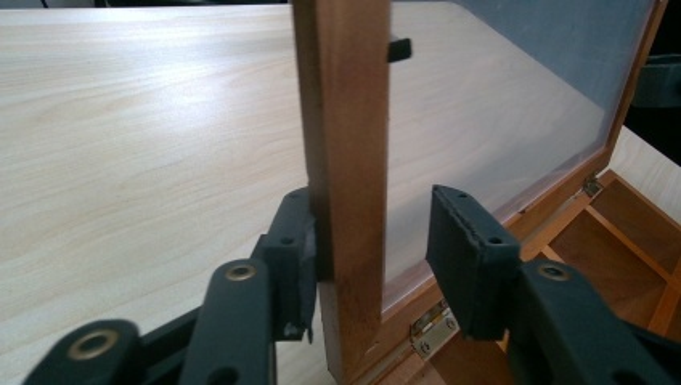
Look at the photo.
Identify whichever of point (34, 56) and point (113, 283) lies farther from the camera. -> Point (34, 56).
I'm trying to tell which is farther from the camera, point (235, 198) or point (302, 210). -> Point (235, 198).
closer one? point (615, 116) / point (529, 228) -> Point (529, 228).
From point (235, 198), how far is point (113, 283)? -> Approximately 7.3 cm.
